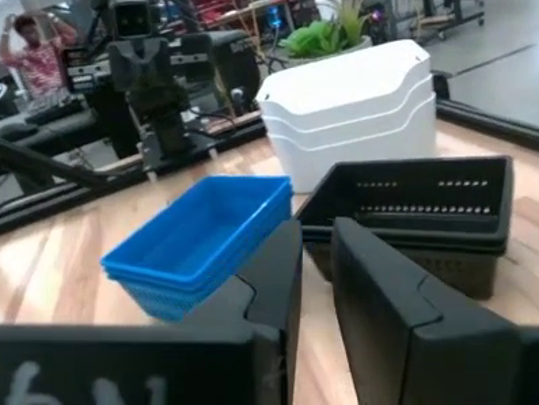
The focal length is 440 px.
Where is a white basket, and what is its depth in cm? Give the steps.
Pixel: (407, 142)
Endpoints: (281, 164), (434, 129)
Size in the image = sqrt((434 - 281)^2 + (164 - 129)^2) = 157 px
True size: about 18.3 cm
Distance = focal length * true size / size in the image = 440 * 18.3 / 157 = 51.3 cm
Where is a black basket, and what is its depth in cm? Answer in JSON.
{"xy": [431, 203], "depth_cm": 39.0}
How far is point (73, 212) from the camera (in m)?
0.66
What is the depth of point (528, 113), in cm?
229.0
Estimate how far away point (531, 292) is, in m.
0.30
